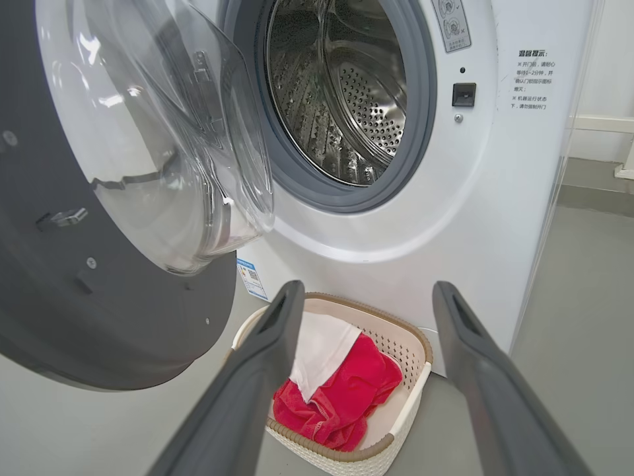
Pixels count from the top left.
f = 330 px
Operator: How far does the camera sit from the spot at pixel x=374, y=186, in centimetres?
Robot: 42.1
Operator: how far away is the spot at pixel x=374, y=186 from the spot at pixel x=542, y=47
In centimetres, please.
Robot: 23.1
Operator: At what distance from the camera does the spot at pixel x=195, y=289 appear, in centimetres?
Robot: 28.8
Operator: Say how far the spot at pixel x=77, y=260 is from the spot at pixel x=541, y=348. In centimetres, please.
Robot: 67.1
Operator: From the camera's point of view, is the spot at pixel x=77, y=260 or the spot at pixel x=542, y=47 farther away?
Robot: spot at pixel x=542, y=47
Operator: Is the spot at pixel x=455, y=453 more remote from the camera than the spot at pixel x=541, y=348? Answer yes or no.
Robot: No
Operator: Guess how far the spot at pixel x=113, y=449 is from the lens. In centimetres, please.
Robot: 56.1
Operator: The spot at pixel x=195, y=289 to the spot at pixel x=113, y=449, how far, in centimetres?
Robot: 46.9
